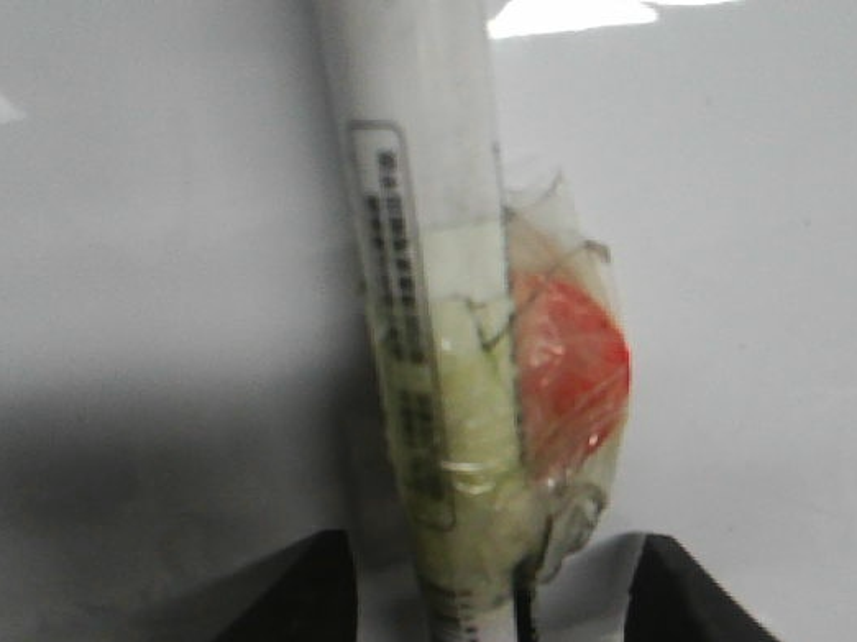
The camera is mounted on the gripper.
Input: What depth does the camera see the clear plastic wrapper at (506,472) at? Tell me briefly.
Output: Around 90 millimetres.
